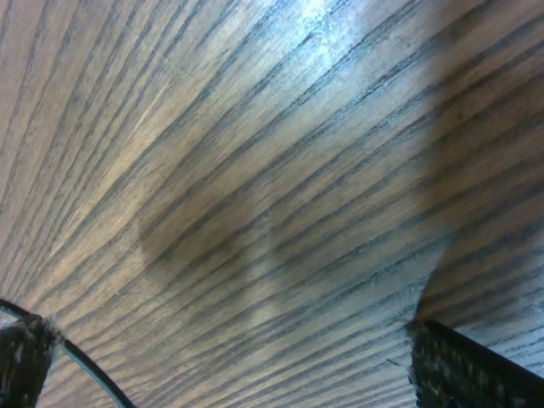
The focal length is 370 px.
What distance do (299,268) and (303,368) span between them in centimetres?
4.0

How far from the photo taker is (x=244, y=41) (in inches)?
3.42

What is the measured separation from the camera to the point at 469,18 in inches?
2.89

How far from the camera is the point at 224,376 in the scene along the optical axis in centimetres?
13.9

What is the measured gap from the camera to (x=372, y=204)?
0.094 m

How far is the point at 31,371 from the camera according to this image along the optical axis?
8.0 centimetres

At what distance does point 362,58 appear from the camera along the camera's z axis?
0.267 ft

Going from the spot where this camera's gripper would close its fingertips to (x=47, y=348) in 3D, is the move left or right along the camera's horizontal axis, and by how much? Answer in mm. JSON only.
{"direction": "left", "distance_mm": 48}

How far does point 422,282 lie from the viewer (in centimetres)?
9.9

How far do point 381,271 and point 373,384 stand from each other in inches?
1.66

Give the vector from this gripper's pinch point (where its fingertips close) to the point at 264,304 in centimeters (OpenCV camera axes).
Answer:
(0.7, -0.2, 2.4)

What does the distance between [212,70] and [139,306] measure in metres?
0.094

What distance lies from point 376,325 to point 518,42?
76 mm

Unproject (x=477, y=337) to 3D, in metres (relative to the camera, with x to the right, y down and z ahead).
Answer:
(0.053, 0.035, 0.100)

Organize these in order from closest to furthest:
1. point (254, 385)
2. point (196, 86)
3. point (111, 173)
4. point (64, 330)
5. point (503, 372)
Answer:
point (503, 372) < point (196, 86) < point (111, 173) < point (254, 385) < point (64, 330)

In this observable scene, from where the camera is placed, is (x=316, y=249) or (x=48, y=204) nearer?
(x=316, y=249)

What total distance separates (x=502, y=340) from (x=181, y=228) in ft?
0.305

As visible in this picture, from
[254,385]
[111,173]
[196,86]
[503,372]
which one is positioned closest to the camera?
[503,372]

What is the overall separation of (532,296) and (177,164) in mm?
96

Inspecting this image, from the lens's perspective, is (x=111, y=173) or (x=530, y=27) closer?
(x=530, y=27)

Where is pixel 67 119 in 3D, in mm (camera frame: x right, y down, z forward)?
(-66, -27, 112)

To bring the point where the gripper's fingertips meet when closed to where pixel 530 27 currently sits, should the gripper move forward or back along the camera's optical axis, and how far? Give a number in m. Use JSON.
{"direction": "back", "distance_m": 0.023}

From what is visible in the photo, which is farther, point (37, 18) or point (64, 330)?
point (64, 330)

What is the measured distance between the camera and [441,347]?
8.8 cm

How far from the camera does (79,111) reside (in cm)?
10.9

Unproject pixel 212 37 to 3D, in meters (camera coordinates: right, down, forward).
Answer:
(-0.015, -0.041, 0.089)

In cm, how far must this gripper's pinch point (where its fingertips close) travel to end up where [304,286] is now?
2.7
